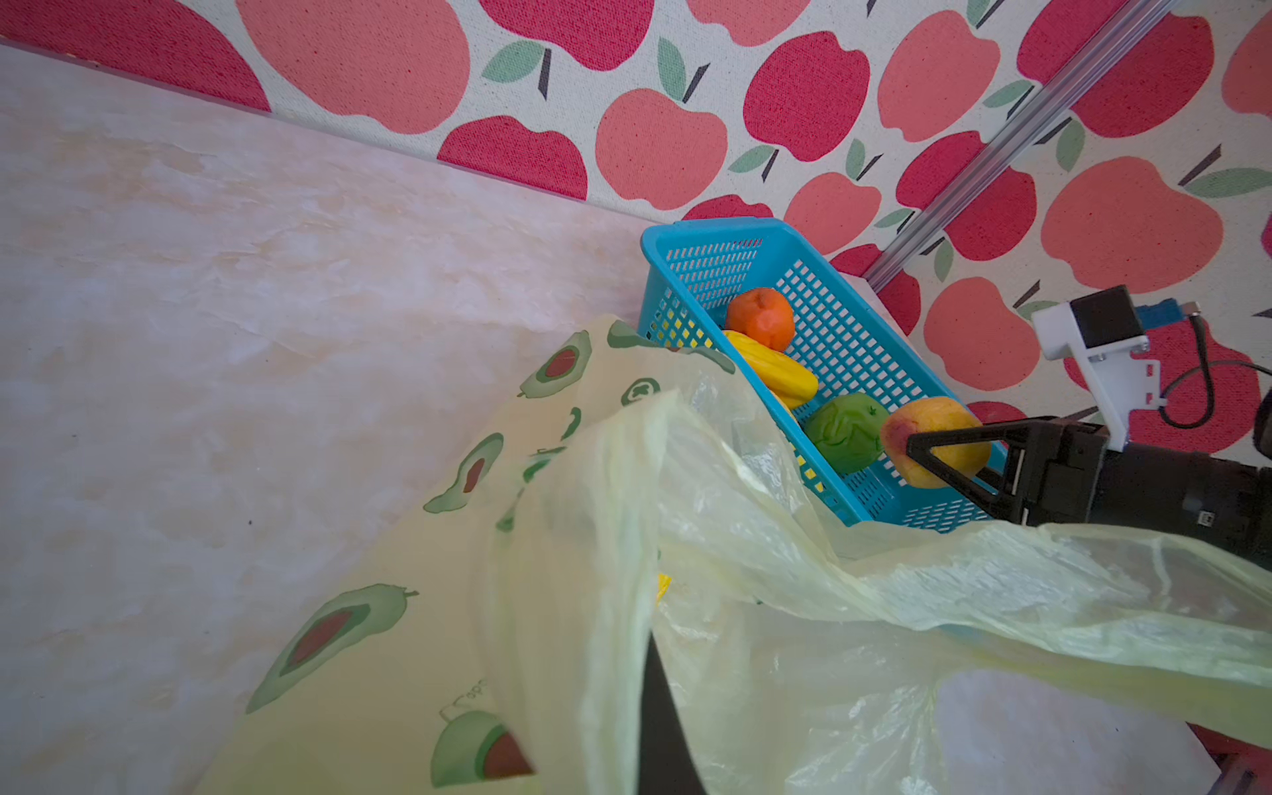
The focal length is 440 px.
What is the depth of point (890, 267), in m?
0.85
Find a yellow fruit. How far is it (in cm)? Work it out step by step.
Position in the image: (779, 371)
Edges: (744, 334), (810, 400)
Apparent span = √((810 - 744)² + (400 - 334)²) = 93 px
Actual span ≈ 8.6 cm
Distance from the camera = focal length × actual span / apparent span = 440 × 8.6 / 93 = 40.7 cm
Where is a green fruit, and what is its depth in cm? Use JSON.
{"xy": [845, 423], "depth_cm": 39.9}
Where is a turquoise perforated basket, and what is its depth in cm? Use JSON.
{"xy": [713, 260], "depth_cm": 43.5}
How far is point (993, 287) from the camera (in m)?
0.72
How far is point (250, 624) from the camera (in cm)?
21.0
